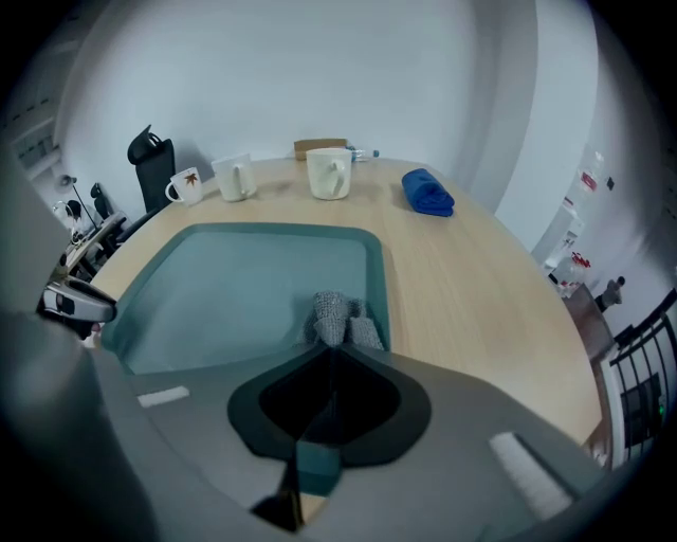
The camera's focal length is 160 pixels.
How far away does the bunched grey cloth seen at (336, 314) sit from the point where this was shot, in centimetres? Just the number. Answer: 11.5
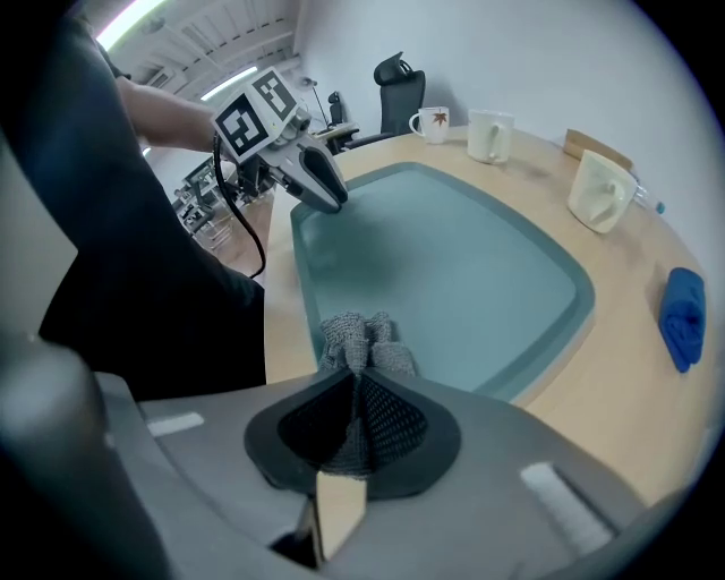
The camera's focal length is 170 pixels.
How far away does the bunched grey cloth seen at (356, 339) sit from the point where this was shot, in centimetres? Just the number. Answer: 11.8
